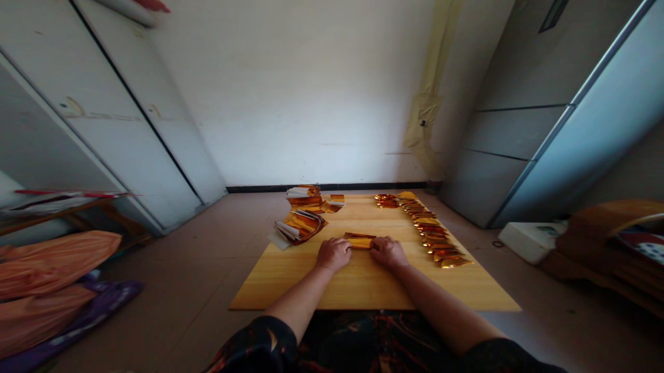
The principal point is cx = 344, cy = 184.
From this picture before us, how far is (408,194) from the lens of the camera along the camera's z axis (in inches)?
32.84

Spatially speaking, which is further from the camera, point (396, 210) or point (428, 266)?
point (396, 210)

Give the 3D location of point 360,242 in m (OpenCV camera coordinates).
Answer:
(0.050, 0.244, 0.517)

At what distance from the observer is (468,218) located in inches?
54.68

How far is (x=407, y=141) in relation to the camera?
1650mm

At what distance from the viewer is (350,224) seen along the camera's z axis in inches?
24.09

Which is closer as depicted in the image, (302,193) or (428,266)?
(428,266)

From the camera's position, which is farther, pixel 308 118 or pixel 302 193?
pixel 308 118

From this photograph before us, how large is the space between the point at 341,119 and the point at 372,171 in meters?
0.78

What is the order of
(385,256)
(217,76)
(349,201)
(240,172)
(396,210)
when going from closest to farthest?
(385,256) < (396,210) < (349,201) < (217,76) < (240,172)

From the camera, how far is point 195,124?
1504 millimetres

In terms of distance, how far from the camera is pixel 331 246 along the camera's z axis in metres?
0.43

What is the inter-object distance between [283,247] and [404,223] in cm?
43.4

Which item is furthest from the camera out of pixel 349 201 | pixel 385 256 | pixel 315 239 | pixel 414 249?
pixel 349 201

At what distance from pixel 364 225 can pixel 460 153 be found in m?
1.38

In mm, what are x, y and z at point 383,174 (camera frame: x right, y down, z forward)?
(437, -154, 1858)

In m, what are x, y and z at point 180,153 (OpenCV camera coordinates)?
(-1.373, -0.346, 1.365)

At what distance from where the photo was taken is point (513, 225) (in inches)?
42.59

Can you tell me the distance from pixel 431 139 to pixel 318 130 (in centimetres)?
114.5

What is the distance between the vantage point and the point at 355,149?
5.663 feet

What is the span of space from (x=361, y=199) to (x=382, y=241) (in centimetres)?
35.1

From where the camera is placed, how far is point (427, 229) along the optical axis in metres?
0.57

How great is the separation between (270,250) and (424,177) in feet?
6.12
